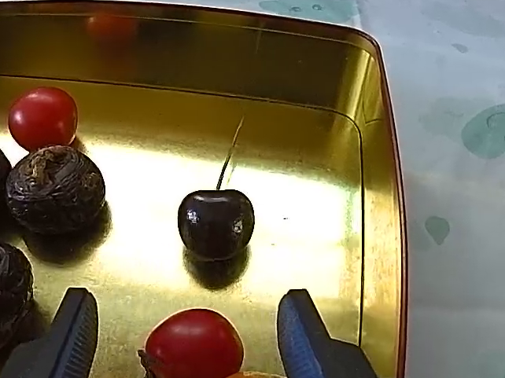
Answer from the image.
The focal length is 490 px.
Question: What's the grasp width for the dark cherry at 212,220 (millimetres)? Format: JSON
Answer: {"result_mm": 27}

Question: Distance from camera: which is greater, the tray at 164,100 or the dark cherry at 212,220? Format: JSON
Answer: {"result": "tray"}

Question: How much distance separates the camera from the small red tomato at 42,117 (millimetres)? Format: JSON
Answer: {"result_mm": 198}

